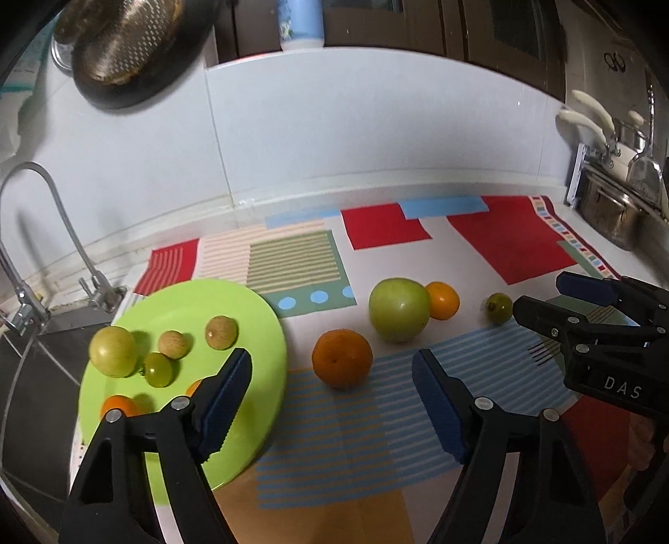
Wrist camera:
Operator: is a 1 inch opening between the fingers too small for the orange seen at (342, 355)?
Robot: Yes
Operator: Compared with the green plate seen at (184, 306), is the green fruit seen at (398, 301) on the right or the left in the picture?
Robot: right
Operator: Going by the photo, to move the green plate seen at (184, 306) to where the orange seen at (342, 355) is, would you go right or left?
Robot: right
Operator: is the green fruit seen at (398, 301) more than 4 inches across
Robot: No
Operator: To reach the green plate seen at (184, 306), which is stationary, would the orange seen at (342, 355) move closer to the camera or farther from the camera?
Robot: farther
